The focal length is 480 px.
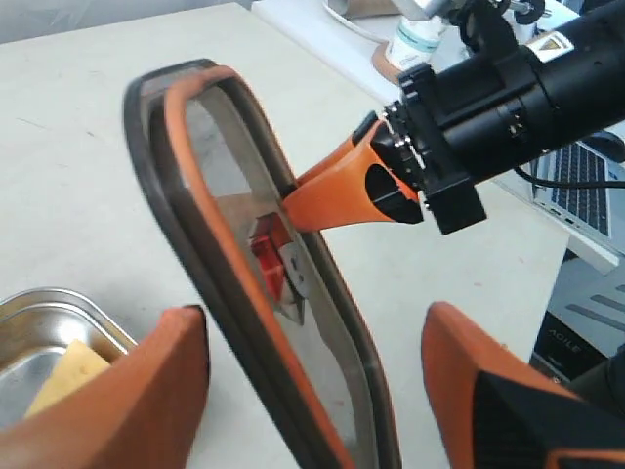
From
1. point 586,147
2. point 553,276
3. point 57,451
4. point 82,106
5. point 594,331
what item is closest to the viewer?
point 57,451

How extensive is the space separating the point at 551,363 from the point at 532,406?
1528 mm

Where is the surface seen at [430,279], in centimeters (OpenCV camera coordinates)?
(13.9, 7.9, 56.1)

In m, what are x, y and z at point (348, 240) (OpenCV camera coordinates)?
(0.043, 0.033, 0.558)

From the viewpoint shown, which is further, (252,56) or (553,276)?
(252,56)

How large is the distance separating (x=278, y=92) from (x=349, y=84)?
0.159 metres

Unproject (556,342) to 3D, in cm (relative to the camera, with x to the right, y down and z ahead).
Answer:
(68.8, 36.5, 136.3)

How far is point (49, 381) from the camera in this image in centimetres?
31.4

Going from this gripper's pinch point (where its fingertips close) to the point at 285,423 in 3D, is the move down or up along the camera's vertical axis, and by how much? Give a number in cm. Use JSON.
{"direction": "down", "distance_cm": 3.0}

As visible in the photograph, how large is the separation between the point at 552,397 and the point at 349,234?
0.490 meters

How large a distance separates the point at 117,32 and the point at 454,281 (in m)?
0.574

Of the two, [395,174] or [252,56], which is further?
[252,56]

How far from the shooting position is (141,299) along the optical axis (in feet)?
1.359

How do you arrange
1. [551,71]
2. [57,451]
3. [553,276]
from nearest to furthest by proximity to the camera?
[57,451], [551,71], [553,276]

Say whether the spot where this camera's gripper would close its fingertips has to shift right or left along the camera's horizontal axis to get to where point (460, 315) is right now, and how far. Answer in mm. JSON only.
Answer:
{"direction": "right", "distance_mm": 32}

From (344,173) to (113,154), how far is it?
35.6 centimetres

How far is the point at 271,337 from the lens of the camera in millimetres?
137

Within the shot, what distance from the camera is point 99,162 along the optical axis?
506 millimetres

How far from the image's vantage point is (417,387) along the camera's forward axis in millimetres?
454

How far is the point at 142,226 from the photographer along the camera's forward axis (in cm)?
46.8

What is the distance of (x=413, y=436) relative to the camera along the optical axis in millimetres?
418

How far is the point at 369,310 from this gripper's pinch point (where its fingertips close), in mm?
388

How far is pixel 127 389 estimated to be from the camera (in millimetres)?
79

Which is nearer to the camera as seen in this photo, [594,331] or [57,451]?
[57,451]

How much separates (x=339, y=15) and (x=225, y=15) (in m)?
0.274

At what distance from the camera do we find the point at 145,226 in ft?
1.540

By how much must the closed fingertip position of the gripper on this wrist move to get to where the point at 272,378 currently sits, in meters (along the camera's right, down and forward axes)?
(-0.013, 0.016, 0.018)
